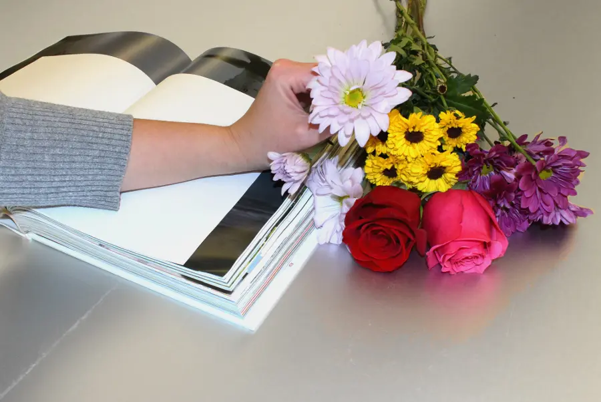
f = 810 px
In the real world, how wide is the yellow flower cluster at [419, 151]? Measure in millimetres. Approx. 103 mm.
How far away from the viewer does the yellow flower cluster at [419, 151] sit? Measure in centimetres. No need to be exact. Approx. 69 cm.
